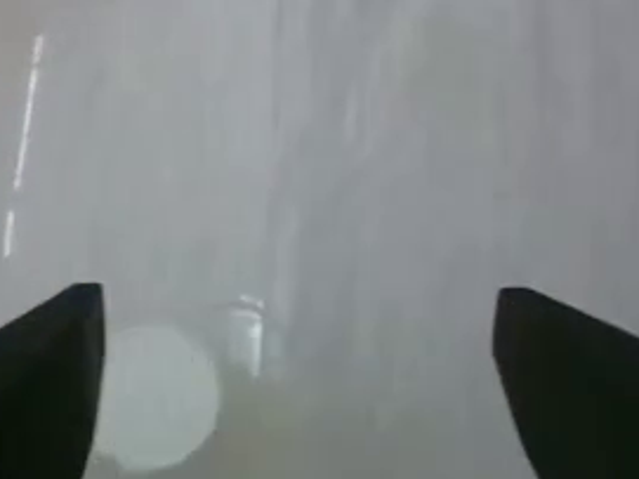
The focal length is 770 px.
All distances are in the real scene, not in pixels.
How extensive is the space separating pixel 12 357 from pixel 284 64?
0.159 metres

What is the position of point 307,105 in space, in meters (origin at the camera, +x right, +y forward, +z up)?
(-0.004, 0.221, 0.039)

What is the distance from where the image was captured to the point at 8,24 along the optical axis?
0.209 meters

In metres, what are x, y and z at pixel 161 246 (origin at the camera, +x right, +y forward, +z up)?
(-0.043, 0.205, -0.002)

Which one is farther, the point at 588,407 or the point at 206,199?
the point at 206,199

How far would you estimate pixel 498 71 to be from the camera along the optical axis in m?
0.235

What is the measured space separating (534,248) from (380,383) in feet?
0.194

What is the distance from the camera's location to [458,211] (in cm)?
22.3

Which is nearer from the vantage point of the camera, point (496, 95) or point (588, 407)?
point (588, 407)

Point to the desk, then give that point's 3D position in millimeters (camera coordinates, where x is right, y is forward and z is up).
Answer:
[418, 36], at (30, 233, 62)

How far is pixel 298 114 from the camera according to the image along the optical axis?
8.66 inches

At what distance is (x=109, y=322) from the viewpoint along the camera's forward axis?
0.650ft

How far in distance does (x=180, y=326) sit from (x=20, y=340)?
0.119 metres

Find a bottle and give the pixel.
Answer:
[161, 395]

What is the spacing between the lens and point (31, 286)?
7.70 inches

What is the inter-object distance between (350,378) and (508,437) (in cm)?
4.5

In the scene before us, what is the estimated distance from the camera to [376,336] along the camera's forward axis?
211 millimetres

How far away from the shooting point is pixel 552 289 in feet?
0.734
